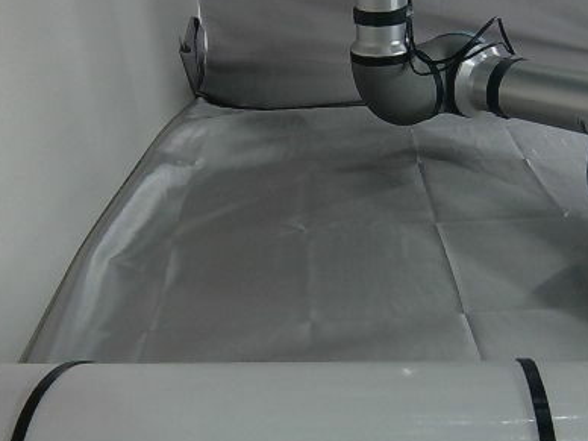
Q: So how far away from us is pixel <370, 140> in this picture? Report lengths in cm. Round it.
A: Its depth is about 124 centimetres.
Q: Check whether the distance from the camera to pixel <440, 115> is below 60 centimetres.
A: No
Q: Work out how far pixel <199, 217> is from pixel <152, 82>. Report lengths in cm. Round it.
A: Around 29 centimetres.
